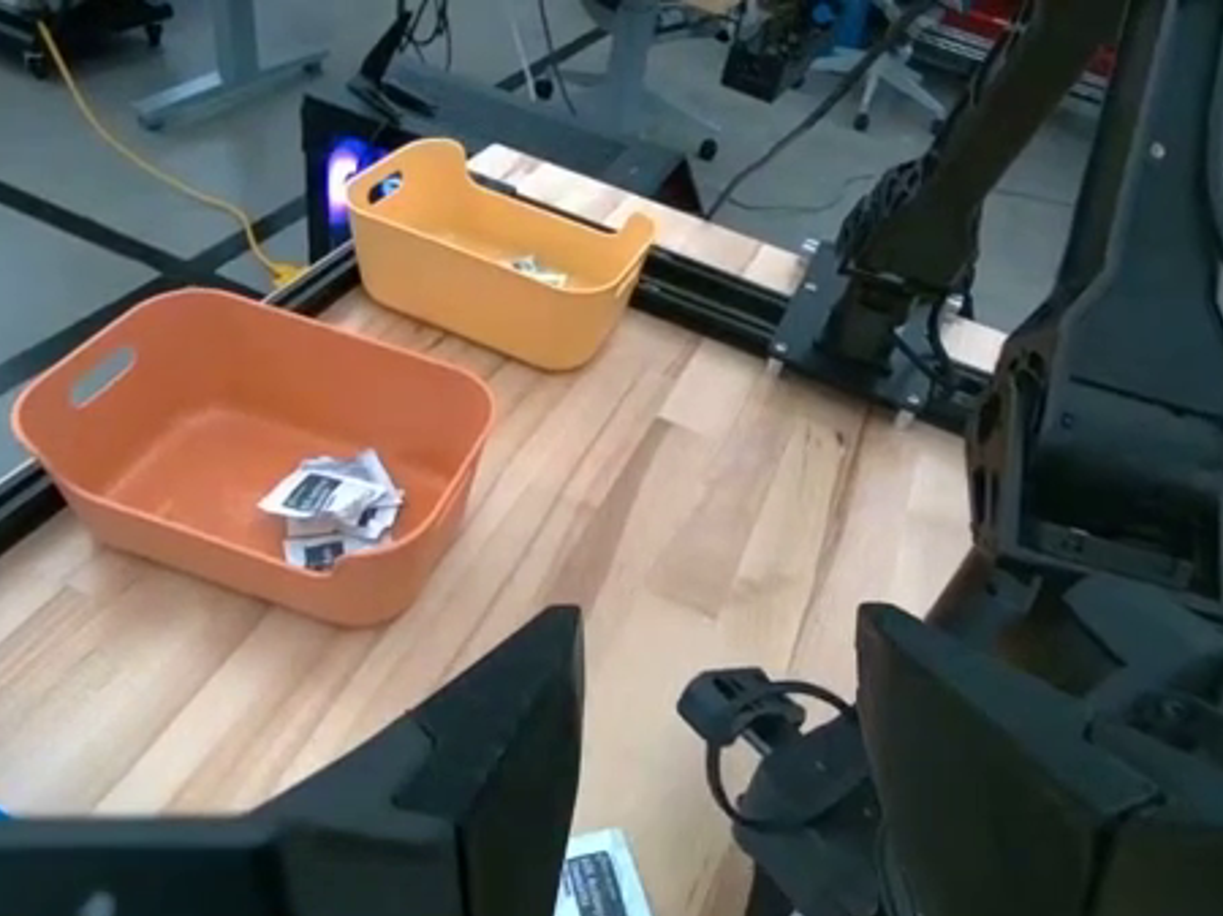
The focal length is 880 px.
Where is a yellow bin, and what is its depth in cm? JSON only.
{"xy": [495, 297], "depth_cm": 59.0}
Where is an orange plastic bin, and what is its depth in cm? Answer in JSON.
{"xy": [218, 390], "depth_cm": 51.6}
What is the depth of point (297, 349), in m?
0.497
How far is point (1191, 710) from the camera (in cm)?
21.7
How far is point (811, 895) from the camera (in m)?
0.275
